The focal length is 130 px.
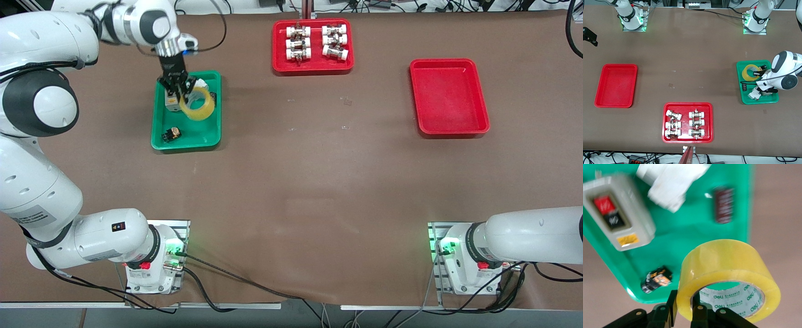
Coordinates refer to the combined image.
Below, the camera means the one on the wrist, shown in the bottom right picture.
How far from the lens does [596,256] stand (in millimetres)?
273

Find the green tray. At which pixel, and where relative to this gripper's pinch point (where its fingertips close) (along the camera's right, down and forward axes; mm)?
(685, 225), offset (-4, -101, 72)

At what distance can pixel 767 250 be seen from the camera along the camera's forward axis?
0.272m

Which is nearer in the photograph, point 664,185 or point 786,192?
point 664,185

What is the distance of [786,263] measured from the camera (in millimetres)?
293

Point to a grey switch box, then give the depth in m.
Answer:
[617,215], 0.171 m

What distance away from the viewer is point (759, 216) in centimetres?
22.9

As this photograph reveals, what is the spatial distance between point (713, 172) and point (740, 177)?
0.040 metres

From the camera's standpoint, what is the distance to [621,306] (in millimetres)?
375

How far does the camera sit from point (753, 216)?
0.229 meters

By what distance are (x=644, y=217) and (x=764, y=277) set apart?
0.173 metres

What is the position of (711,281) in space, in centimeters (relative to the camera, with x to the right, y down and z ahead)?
(1.6, 3.0, 12.0)

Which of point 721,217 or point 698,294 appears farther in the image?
point 721,217

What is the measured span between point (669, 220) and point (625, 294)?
24.9 cm

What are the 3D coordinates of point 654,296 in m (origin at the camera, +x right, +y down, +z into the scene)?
(-0.095, 0.118, 0.317)

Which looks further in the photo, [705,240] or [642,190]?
[705,240]

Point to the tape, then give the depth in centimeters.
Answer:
(727,263), 11.8 centimeters

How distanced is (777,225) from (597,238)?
31.5 centimetres

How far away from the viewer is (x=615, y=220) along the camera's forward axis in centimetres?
17.4

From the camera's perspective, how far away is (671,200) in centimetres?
17.9
